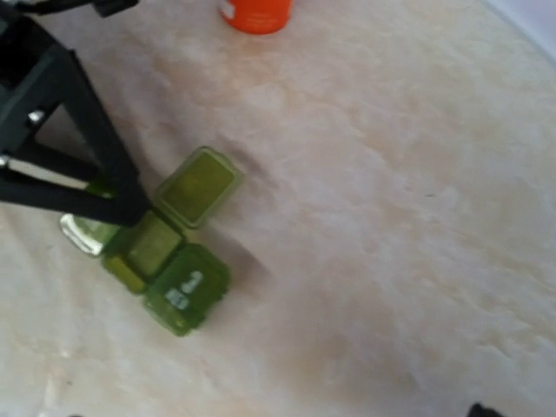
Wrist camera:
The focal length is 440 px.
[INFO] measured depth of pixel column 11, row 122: 144 millimetres
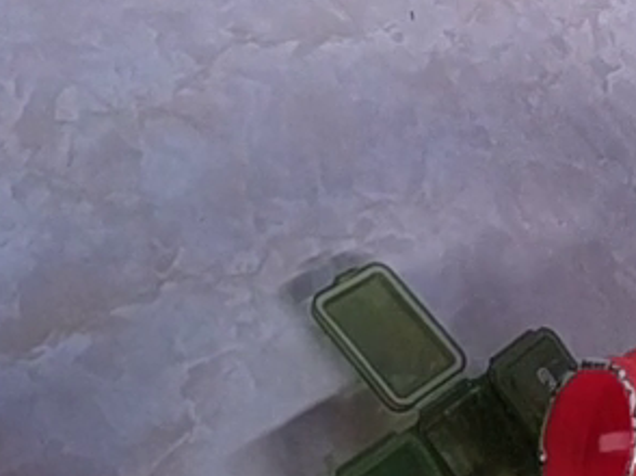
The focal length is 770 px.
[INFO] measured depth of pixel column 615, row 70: 339 millimetres
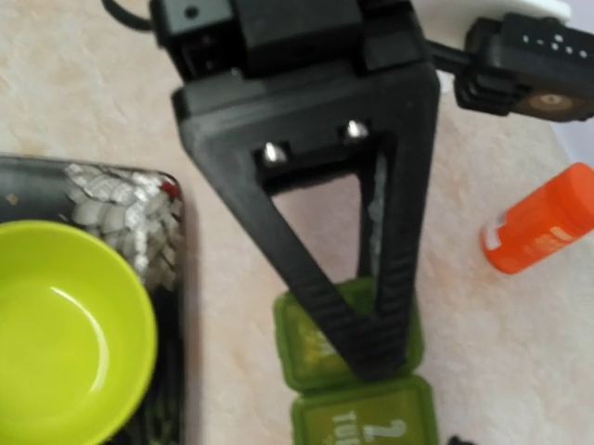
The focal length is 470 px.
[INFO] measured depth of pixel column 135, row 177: 287 millimetres
